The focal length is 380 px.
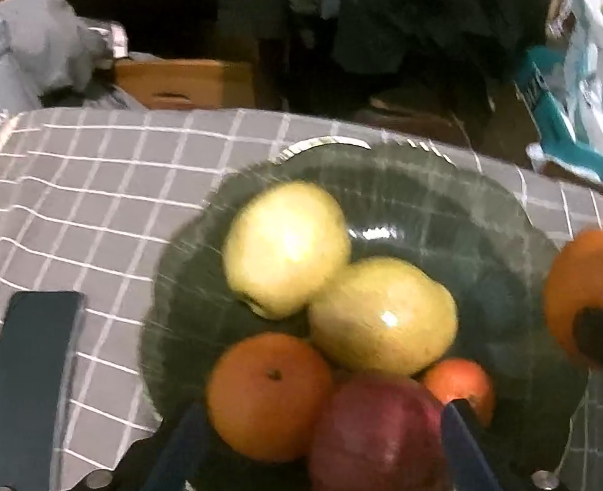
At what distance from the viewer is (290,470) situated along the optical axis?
0.16m

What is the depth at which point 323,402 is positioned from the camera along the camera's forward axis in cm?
15.5

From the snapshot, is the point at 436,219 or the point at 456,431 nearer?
the point at 456,431

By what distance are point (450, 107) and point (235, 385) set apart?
2.497 feet

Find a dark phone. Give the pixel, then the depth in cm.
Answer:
(28, 392), 18.8 cm

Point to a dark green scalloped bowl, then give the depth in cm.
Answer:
(508, 207), 21.5 cm

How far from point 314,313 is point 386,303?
0.114ft

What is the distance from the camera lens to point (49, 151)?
0.993 feet

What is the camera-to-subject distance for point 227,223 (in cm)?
21.8

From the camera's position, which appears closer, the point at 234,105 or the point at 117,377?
the point at 117,377

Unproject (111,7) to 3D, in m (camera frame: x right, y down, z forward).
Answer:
(-0.433, -0.560, 0.658)

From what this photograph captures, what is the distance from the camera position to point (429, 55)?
0.53 meters

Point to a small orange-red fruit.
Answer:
[462, 385]

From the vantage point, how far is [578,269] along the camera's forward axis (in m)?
0.12

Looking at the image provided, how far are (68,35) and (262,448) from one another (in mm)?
686

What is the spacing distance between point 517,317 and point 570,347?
0.340 ft

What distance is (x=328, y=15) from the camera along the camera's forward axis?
1.434 feet

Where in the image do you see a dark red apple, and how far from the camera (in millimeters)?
[376,453], 122 millimeters

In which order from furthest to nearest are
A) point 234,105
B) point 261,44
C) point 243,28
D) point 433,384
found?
1. point 234,105
2. point 261,44
3. point 243,28
4. point 433,384

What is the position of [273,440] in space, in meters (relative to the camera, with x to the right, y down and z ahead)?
(-0.013, 0.085, 0.150)

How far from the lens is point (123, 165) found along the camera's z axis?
11.61 inches
